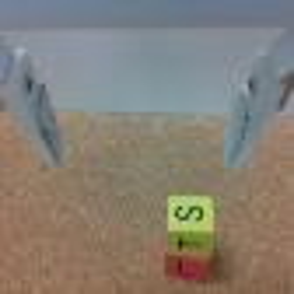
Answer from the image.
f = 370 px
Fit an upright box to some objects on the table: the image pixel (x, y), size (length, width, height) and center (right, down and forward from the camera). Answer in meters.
- red letter block: [183, 267]; [0.034, 0.008, 0.033]; [0.031, 0.100, 0.305] m

